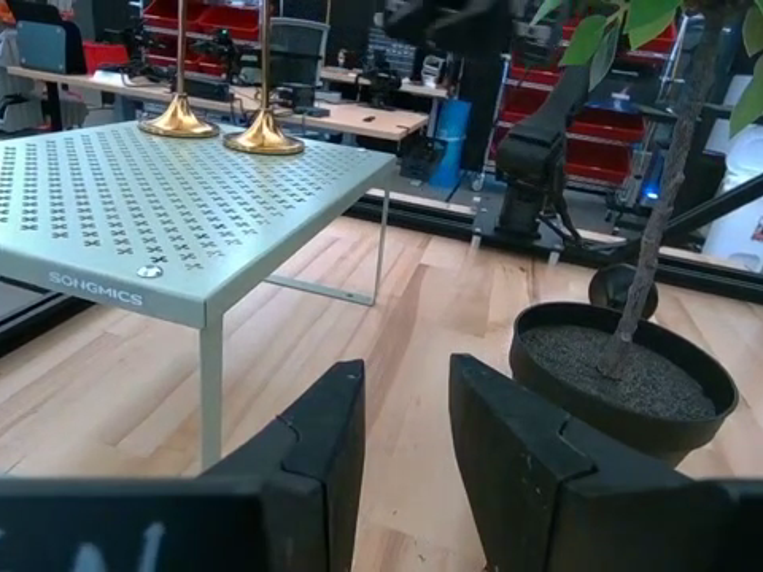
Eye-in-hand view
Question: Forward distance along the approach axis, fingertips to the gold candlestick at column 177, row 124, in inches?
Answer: ~13.6 in

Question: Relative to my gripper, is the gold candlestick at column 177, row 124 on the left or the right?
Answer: Left

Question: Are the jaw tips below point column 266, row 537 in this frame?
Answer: No

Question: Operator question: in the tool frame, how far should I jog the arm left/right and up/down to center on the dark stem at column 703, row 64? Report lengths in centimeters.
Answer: 14.3 cm to the right; 7.3 cm up

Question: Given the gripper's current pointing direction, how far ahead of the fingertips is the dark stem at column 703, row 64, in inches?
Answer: ~6.1 in

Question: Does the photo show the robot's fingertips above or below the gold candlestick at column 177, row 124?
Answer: Below

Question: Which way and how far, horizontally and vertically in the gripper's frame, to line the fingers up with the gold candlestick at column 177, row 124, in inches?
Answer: 6.5 in to the left; 1.6 in up

